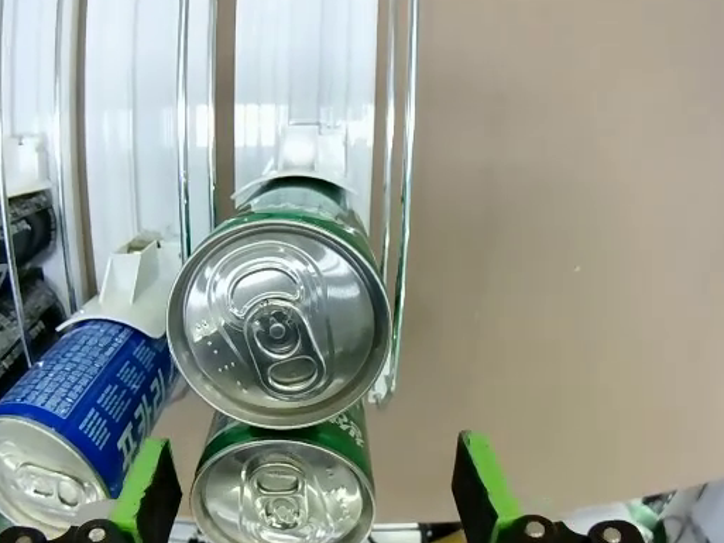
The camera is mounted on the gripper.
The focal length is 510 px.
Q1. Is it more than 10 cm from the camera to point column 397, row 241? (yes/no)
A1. yes

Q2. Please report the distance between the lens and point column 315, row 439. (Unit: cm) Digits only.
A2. 12.7

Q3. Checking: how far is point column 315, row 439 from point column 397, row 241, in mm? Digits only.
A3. 143

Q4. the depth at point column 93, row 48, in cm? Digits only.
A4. 20.8

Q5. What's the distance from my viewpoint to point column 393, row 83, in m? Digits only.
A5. 0.231

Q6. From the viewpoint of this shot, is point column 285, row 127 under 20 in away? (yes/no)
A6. yes

